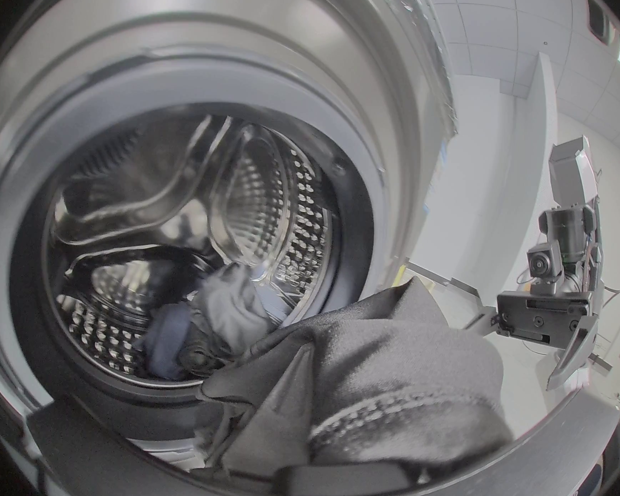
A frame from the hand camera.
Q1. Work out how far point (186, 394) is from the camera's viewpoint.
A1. 15.5 cm

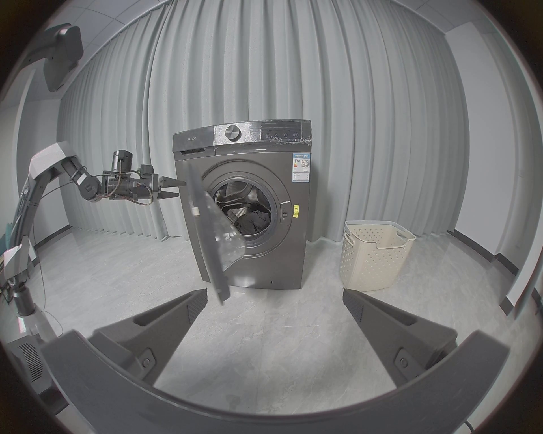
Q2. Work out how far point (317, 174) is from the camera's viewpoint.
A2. 104.6 cm

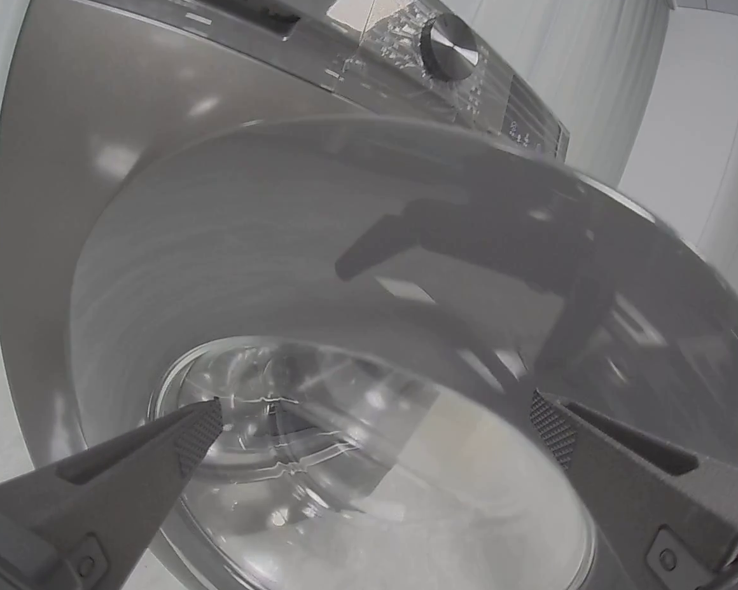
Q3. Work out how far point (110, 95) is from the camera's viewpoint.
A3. 14.3 cm

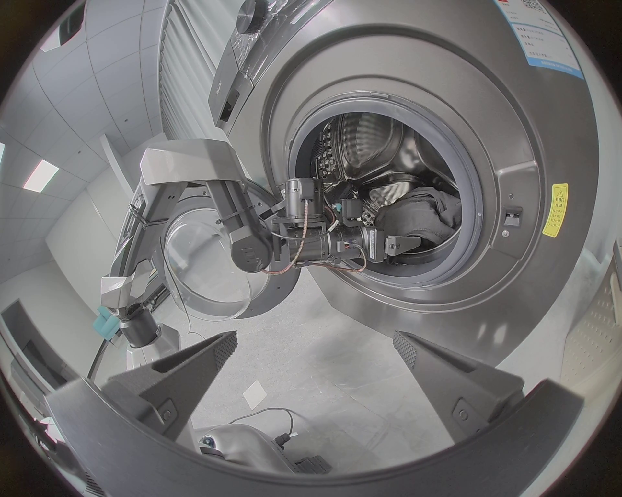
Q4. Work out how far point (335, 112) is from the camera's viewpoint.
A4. 16.2 cm

